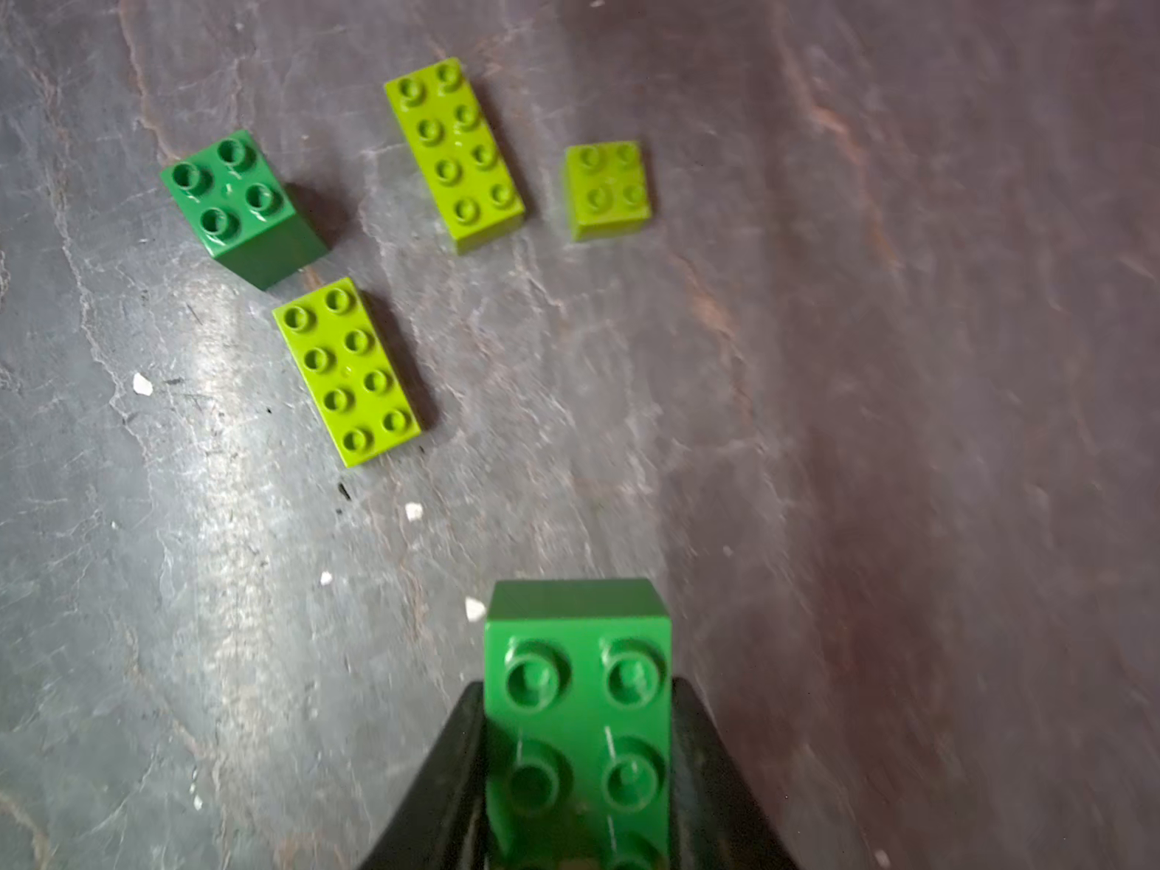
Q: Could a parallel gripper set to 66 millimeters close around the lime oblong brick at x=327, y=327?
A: Yes.
